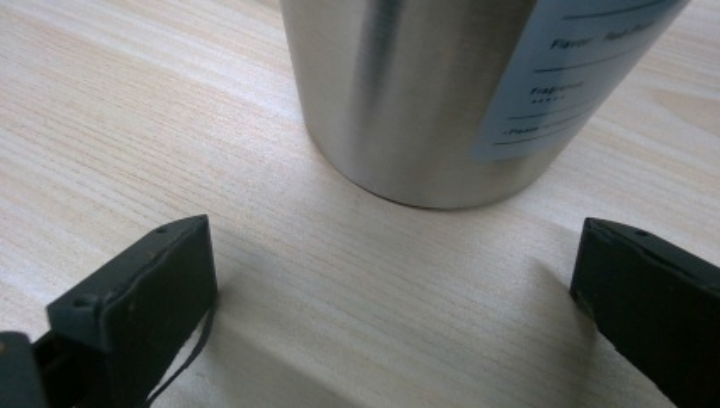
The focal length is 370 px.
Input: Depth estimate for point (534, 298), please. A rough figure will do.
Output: Roughly 10 cm.
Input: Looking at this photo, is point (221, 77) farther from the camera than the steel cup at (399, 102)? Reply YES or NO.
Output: YES.
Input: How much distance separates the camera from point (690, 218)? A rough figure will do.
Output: Roughly 11 cm.
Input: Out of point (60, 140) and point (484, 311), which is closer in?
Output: Point (484, 311).
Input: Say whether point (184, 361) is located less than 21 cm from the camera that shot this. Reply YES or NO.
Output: YES.
